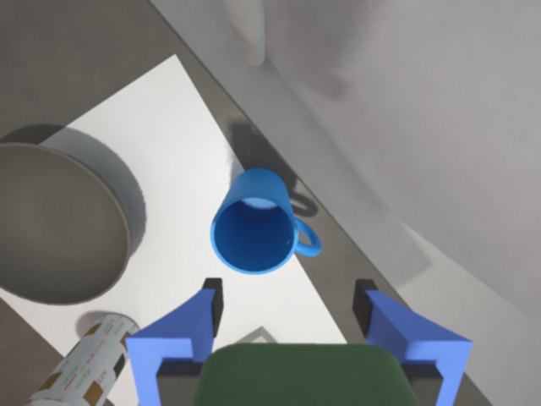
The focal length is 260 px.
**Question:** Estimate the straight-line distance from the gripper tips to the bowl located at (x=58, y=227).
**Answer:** Looks like 0.324 m.

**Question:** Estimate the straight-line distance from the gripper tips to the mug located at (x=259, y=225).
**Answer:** Looks like 0.178 m.

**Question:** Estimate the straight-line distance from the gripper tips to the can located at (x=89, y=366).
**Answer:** Looks like 0.290 m.

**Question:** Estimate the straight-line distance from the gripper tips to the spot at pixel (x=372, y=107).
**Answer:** Looks like 0.434 m.

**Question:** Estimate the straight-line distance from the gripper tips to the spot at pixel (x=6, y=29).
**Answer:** Looks like 0.370 m.

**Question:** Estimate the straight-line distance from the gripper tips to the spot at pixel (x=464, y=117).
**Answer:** Looks like 0.272 m.

